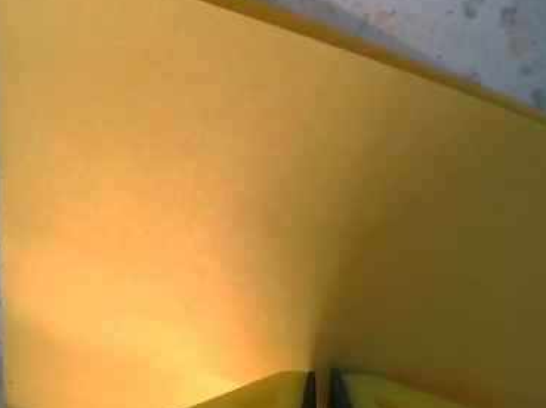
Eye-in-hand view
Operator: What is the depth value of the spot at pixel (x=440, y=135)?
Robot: From the lens, the spot at pixel (x=440, y=135) is about 6.9 centimeters away.
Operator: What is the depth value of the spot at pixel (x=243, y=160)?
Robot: From the lens, the spot at pixel (x=243, y=160) is about 8.3 centimeters away.
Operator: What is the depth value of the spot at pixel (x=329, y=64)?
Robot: From the lens, the spot at pixel (x=329, y=64) is about 7.2 centimeters away.
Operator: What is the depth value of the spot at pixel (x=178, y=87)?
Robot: From the lens, the spot at pixel (x=178, y=87) is about 8.4 centimeters away.
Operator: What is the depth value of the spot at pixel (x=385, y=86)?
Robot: From the lens, the spot at pixel (x=385, y=86) is about 7.0 centimeters away.
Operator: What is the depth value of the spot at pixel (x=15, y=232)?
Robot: From the lens, the spot at pixel (x=15, y=232) is about 11.4 centimeters away.
